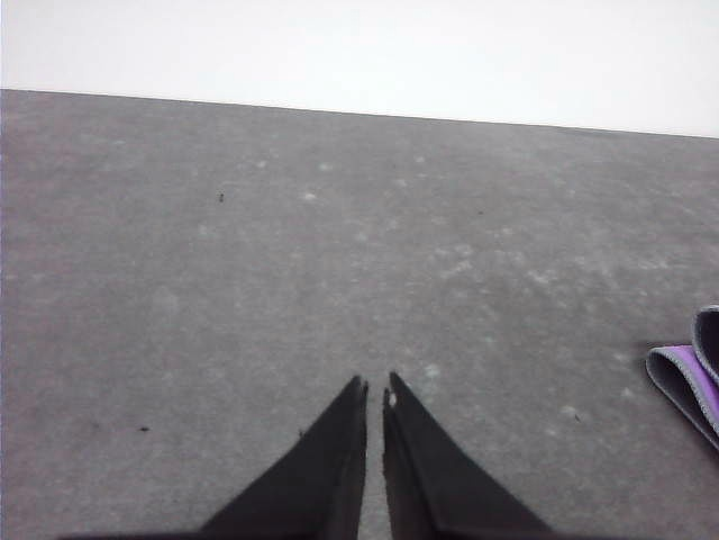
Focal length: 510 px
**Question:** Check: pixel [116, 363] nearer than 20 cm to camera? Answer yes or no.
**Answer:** no

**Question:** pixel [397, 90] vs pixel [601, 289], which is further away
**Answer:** pixel [397, 90]

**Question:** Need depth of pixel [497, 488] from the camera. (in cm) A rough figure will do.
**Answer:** 8 cm

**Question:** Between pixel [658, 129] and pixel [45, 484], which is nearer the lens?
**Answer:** pixel [45, 484]

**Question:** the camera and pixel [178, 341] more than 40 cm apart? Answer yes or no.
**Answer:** no

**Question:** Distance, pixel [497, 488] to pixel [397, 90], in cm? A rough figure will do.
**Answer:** 68 cm

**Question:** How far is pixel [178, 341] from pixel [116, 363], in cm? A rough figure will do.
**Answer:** 3 cm

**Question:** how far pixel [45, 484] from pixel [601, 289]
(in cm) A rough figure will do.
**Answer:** 37 cm

